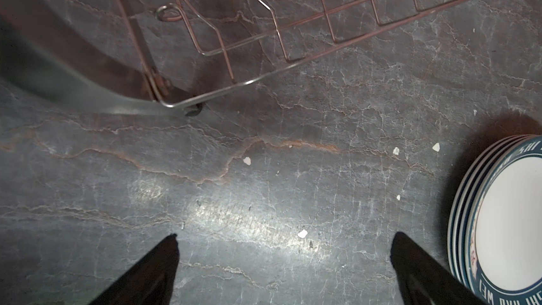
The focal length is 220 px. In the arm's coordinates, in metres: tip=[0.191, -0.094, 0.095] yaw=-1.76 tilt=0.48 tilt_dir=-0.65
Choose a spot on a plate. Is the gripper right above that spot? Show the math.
Plate: pixel (530, 220)
Where the gripper would land: (258, 184)
Gap right in the picture ≈ 0.282 m
Gap up in the picture ≈ -0.049 m
Picture right, in the arm's axes = (cos(yaw), sin(yaw)) = (cos(-1.76), sin(-1.76)) = (-0.188, -0.982)
Picture up, in the arm's axes = (-sin(yaw), cos(yaw)) = (0.982, -0.188)
Move = gap right * picture right + gap up * picture up = 0.282 * (-0.188, -0.982) + (-0.049) * (0.982, -0.188) = (-0.101, -0.268) m
Target = tip + move = (0.191, -0.094) + (-0.101, -0.268) = (0.090, -0.362) m
Distance to move = sqrt((-0.101)^2 + (-0.268)^2) = 0.286 m
Lined up (within 0.02 m)? 0.286 >= 0.02, so no
